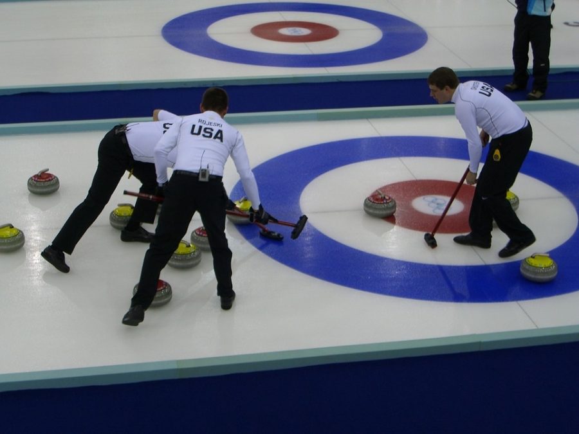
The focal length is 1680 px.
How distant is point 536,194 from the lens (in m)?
15.5

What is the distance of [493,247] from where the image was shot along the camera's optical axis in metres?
13.6

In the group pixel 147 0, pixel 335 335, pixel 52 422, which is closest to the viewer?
pixel 52 422

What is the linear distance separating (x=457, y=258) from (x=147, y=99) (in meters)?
7.68

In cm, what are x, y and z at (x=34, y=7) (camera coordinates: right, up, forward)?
(-414, 341, 2727)

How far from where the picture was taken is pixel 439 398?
990 centimetres

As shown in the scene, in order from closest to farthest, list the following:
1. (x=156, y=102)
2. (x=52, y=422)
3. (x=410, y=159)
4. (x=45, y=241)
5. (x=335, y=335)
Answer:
(x=52, y=422) → (x=335, y=335) → (x=45, y=241) → (x=410, y=159) → (x=156, y=102)

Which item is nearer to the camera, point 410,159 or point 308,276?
point 308,276

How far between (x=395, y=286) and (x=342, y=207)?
254cm

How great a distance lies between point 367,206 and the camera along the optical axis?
1446cm

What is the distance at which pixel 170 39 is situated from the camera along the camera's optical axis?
24.0 m

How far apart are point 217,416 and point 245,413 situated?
16 centimetres

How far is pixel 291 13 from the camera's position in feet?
88.8

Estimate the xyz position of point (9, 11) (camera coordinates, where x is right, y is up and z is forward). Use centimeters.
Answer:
(-444, 326, 2667)

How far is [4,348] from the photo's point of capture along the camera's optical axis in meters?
10.9

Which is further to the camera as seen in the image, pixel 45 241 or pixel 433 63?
pixel 433 63

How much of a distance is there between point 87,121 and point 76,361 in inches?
310

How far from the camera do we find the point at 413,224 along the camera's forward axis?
14305 millimetres

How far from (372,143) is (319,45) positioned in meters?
6.31

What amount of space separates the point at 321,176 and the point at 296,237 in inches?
123

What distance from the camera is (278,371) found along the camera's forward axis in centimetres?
980

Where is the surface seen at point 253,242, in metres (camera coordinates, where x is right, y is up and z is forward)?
(-0.29, -0.21, 13.73)
